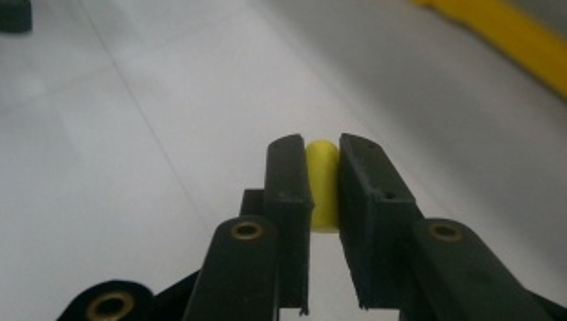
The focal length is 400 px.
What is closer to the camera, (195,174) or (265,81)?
(195,174)

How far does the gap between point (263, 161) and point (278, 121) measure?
0.024 metres

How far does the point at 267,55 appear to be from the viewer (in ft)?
0.743

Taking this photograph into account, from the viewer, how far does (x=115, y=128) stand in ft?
0.665

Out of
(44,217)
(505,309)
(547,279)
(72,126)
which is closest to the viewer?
(505,309)

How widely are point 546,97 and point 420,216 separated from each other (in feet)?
0.572

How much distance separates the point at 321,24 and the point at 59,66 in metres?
0.155

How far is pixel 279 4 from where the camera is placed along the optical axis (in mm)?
249

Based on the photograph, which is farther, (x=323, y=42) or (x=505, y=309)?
(x=323, y=42)

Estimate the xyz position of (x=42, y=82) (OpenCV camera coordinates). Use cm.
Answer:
(-13.5, -4.3, 22.0)

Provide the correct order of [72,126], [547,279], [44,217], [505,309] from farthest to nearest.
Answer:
[72,126]
[44,217]
[547,279]
[505,309]

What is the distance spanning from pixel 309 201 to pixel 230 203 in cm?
10.7

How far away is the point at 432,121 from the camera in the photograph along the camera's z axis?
0.199 m

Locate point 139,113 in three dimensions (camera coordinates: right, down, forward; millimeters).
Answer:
(-75, -24, 207)

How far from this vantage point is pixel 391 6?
24.5cm

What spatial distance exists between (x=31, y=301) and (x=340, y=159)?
0.465ft

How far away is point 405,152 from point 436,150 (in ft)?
0.049

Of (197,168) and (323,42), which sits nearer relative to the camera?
(197,168)

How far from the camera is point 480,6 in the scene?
0.677ft

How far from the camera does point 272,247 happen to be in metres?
0.066

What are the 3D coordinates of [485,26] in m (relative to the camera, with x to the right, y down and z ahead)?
(0.109, -0.072, 0.210)

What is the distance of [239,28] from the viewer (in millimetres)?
239

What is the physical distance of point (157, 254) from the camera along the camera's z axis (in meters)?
0.168
